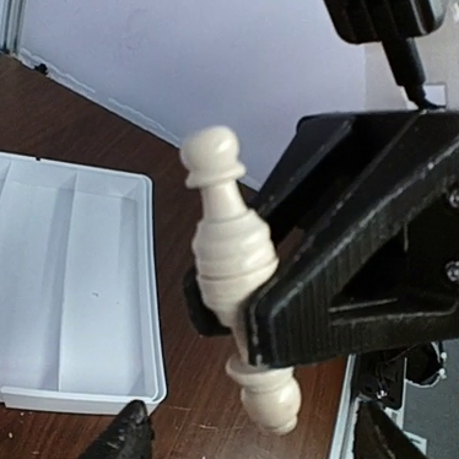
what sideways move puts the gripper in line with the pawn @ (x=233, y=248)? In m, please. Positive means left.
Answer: +0.004
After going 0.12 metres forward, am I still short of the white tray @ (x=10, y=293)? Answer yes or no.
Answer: Yes
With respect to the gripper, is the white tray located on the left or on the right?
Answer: left
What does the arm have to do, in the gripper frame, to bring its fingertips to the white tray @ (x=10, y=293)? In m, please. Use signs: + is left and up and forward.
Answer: [+0.232, -0.131, +0.216]
